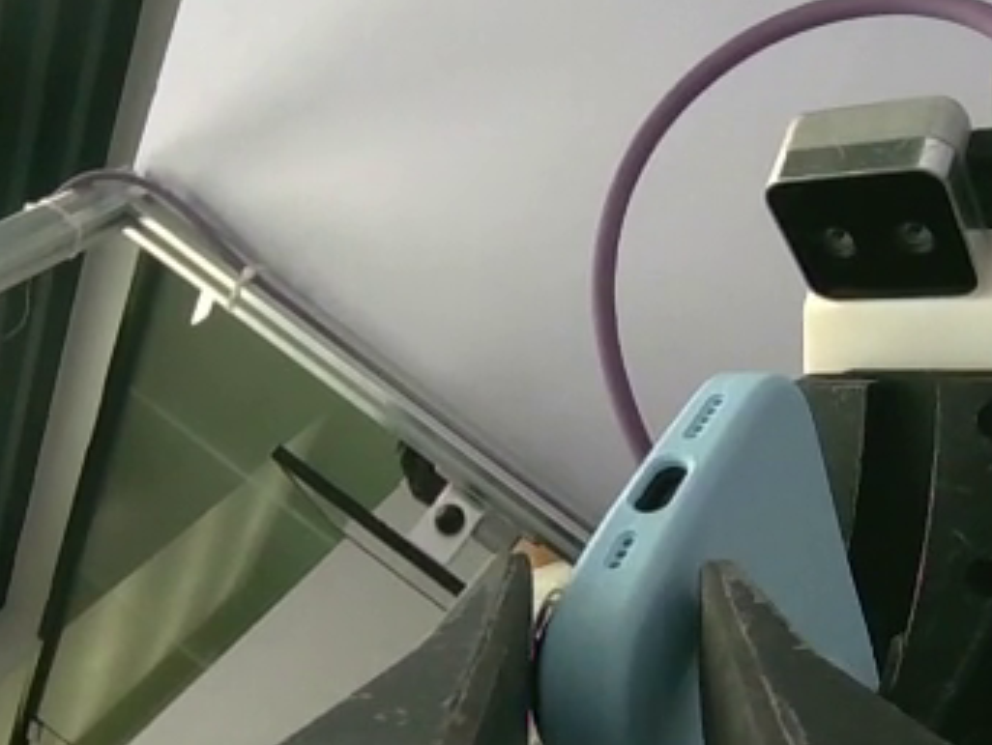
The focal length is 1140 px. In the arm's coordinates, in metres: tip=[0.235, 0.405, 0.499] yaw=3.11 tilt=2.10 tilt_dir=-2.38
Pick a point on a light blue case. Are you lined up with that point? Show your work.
Light blue case: pixel (622, 705)
Where the gripper would land, going straight down: (615, 574)
Offset right in the picture ≈ -0.011 m
Offset up in the picture ≈ -0.011 m
Picture right, in the arm's axes = (cos(yaw), sin(yaw)) = (cos(3.11), sin(3.11)) = (-1.000, 0.032)
Picture up, in the arm's axes = (-sin(yaw), cos(yaw)) = (-0.032, -1.000)
Move = offset right × picture right + offset up × picture up = -0.011 × (-1.000, 0.032) + (-0.011) × (-0.032, -1.000) = (0.011, 0.011) m
Target = tip + move = (0.235, 0.405) + (0.011, 0.011) = (0.246, 0.416) m
Distance to move = √(0.011² + 0.011²) = 0.016 m
Lined up (within 0.02 m)? 0.016 < 0.02, so yes
